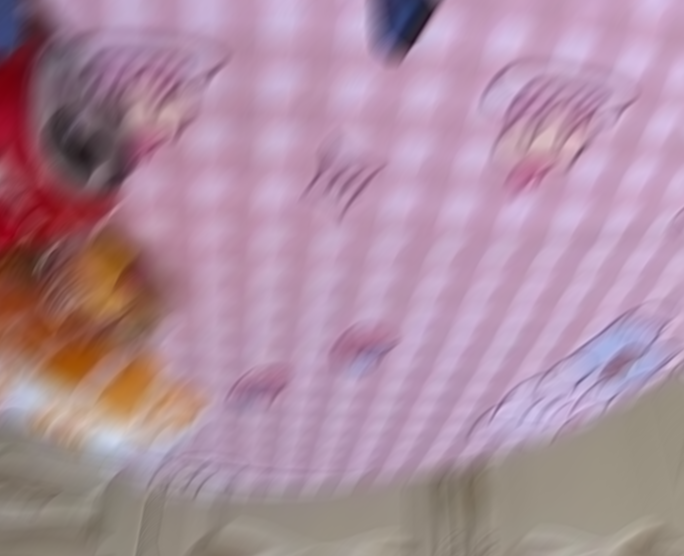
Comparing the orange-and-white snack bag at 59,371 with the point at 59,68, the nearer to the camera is the point at 59,68.
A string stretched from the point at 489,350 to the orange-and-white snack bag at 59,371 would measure 0.211 m.
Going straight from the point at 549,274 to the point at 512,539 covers 0.657 m.
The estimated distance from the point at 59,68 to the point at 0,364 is 0.115 m.
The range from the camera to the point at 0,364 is 0.216 m.
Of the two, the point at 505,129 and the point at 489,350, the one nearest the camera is the point at 505,129.
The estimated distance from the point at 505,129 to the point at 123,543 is 0.709 m.
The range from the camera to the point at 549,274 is 0.284 m.
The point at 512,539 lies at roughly 0.816 m from the camera.
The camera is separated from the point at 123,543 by 0.723 m.
